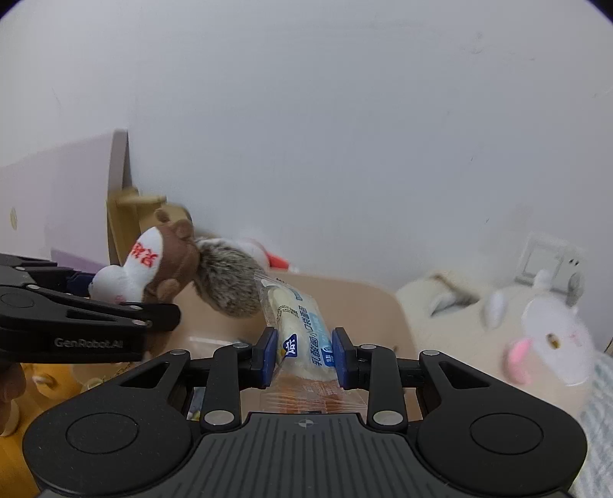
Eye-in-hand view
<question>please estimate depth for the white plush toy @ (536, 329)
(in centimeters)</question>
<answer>21.3 centimeters.</answer>
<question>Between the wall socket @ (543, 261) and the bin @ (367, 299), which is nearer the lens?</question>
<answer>The bin.</answer>
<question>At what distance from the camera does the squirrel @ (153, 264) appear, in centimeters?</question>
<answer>17.3 centimeters.</answer>
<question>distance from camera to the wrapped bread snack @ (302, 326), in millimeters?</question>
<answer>129 millimeters.</answer>
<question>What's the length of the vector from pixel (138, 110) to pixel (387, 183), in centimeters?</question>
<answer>50.5 centimeters.</answer>
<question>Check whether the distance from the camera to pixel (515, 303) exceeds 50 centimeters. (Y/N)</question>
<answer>N.</answer>
